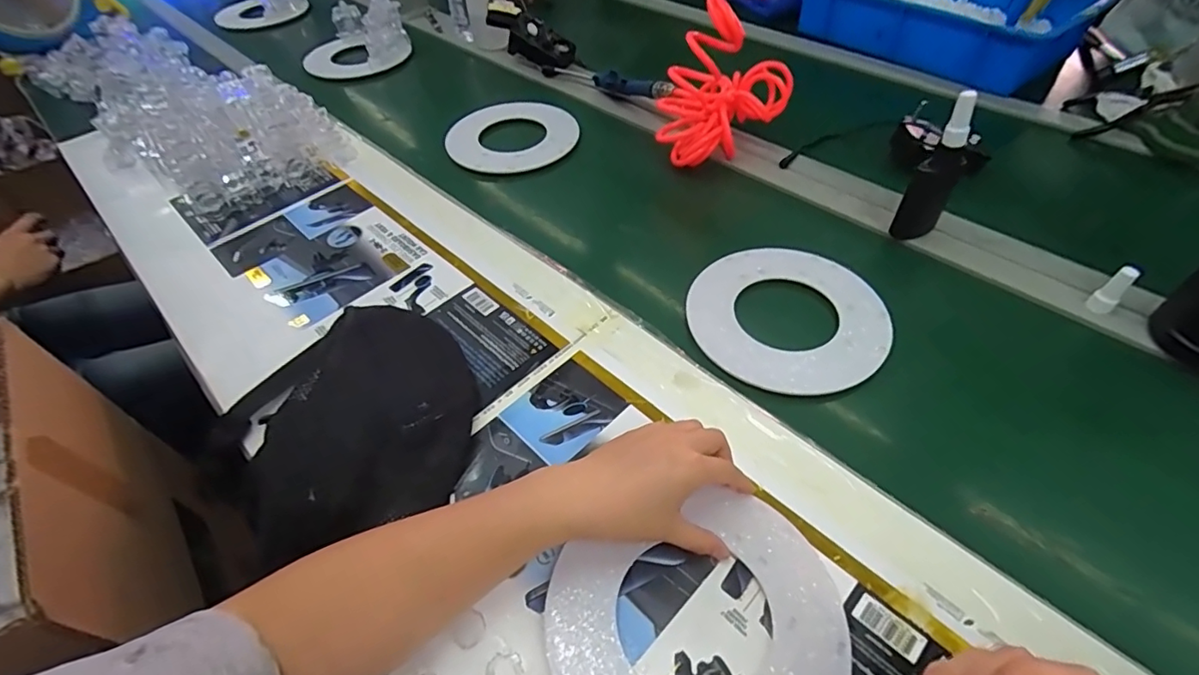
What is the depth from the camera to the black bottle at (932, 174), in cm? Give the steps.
Opposite edges: (976, 92), (895, 238)
Physical size across the line of sight ≈ 17.7 cm
Size in the image = sqrt((976 - 895)^2 + (238 - 92)^2) = 167 px
Focal length ≈ 540 px
Distance from the camera = focal length * physical size / size in the image = 540 * 17.7 / 167 = 57.2 cm
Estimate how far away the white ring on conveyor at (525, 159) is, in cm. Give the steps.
Opposite edges: (444, 145), (580, 130)
Physical size across the line of sight ≈ 19.9 cm
Size in the image = sqrt((580 - 444)^2 + (145 - 130)^2) = 137 px
Distance from the camera = focal length * physical size / size in the image = 540 * 19.9 / 137 = 78.4 cm
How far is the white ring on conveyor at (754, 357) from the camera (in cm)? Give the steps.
Opposite edges: (686, 322), (892, 322)
Physical size across the line of sight ≈ 20.8 cm
Size in the image = 892 - 686 = 206 px
Distance from the camera = focal length * physical size / size in the image = 540 * 20.8 / 206 = 54.5 cm
